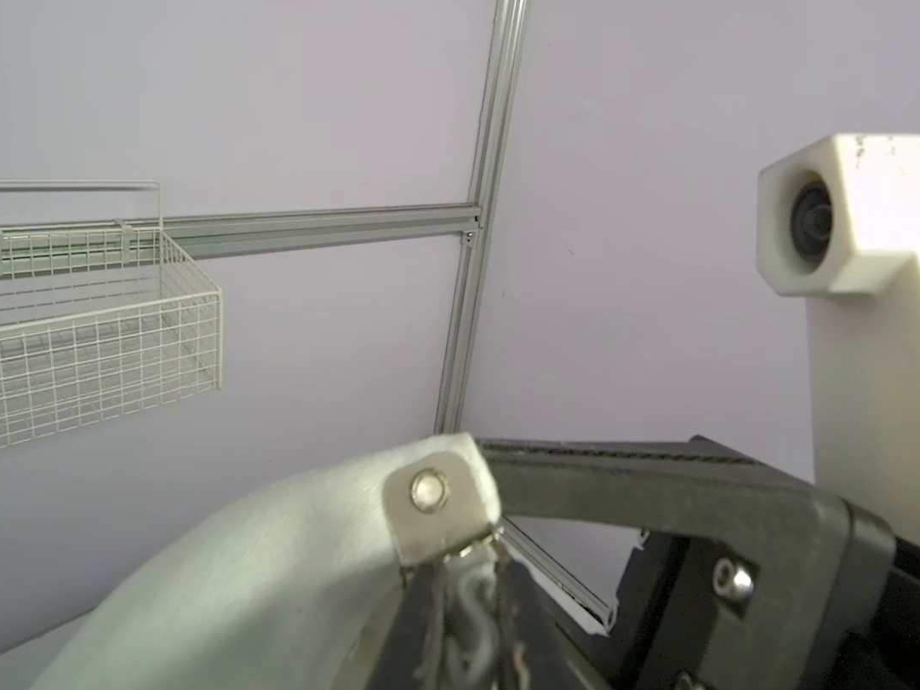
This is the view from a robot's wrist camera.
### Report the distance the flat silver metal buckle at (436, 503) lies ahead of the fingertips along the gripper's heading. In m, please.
Approximately 0.015 meters.

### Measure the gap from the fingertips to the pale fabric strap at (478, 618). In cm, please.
Roughly 0.4 centimeters.

